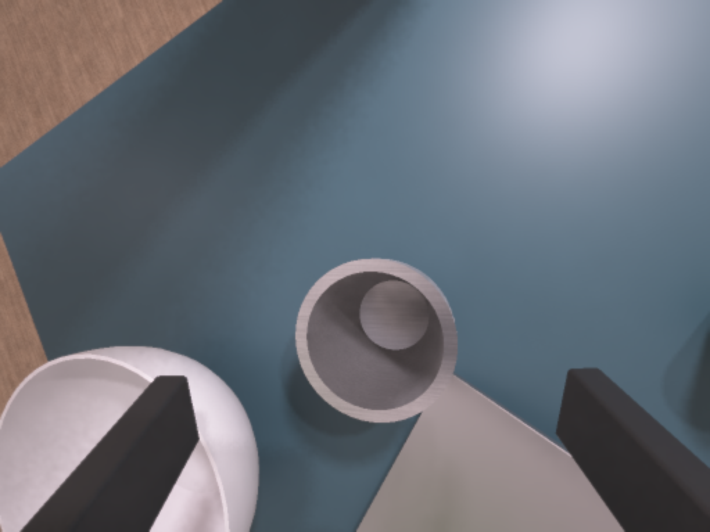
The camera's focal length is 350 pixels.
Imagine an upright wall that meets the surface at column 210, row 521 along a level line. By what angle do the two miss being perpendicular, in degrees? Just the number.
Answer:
50
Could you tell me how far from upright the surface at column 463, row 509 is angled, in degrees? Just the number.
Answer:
71
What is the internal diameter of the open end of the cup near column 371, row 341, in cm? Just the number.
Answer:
4.8
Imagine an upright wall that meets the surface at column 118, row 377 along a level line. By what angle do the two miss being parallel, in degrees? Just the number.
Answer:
36
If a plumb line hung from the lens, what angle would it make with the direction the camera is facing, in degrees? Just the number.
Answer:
15
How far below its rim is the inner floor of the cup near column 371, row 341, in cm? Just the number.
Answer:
5.1
